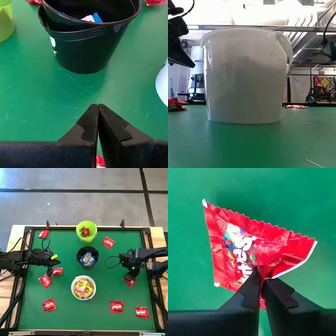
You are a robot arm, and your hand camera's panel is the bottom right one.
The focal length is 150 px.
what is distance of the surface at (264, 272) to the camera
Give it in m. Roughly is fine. 0.09 meters.
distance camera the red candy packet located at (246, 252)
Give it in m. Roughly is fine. 0.09 meters.
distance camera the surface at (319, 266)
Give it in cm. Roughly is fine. 11 centimeters.
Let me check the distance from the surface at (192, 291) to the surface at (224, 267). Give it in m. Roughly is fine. 0.10 meters.
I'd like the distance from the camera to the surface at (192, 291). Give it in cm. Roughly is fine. 18 centimeters.
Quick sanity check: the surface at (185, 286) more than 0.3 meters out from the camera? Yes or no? No.
